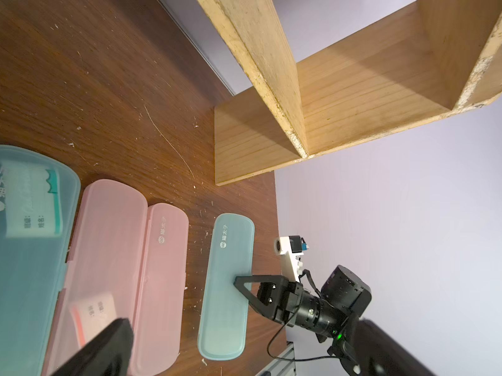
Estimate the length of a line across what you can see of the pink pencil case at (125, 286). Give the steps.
Physical size ≈ 15.9 cm
Opposite edges: (66, 274), (182, 299)
Apparent size = sqrt((182 - 66)^2 + (299 - 274)^2) = 119 px
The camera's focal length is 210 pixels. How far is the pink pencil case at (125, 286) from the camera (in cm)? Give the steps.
Depth = focal length * physical size / apparent size = 210 * 15.9 / 119 = 28.1 cm
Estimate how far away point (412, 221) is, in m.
0.64
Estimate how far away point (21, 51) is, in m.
0.23
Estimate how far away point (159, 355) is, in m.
0.28
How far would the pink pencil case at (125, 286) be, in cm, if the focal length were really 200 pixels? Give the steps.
Depth = focal length * physical size / apparent size = 200 * 15.9 / 119 = 26.7 cm
